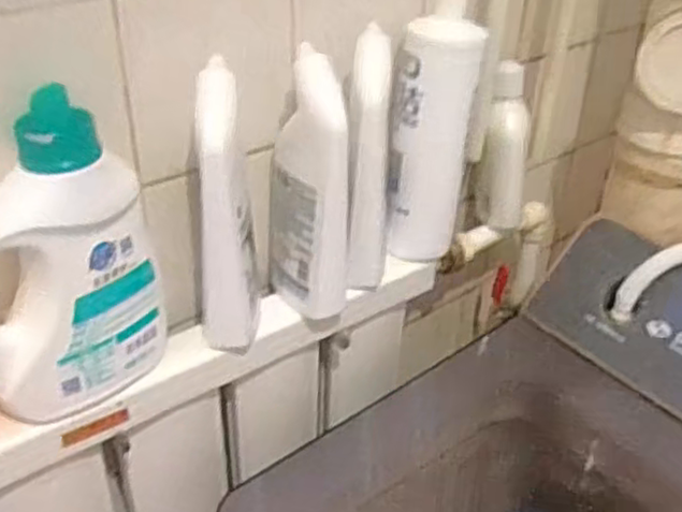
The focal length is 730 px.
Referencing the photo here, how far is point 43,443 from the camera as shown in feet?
1.88

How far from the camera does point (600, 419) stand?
909 mm

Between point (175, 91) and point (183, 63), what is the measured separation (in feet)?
0.08

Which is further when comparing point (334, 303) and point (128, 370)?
point (334, 303)

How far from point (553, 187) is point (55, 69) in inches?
28.67

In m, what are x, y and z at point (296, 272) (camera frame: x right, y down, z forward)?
(-0.040, 0.015, 0.662)

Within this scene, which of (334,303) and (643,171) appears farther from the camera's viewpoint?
(643,171)

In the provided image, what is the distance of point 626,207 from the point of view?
33.02 inches

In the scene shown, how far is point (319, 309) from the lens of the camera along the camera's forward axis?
66.9cm

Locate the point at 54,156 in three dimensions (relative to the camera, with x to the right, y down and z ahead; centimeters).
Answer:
(-19.4, -6.7, 49.2)

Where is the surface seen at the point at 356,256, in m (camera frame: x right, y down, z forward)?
(0.014, 0.000, 0.683)

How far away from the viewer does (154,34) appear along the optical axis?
1.808 feet

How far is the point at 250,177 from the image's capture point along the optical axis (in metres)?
0.65

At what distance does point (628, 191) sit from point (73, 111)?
61.2 cm

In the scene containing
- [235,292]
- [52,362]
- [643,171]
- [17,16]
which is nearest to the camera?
[17,16]

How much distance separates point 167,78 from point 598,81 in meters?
0.63

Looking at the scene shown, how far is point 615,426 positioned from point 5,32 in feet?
2.56

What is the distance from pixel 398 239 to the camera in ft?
2.46

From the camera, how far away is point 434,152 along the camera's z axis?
711 mm

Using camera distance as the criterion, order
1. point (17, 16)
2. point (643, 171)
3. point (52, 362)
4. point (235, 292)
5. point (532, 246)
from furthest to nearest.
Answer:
point (532, 246) → point (643, 171) → point (235, 292) → point (52, 362) → point (17, 16)

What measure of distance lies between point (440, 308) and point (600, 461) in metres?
0.27

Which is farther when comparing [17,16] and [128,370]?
[128,370]

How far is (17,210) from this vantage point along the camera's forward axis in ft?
1.60
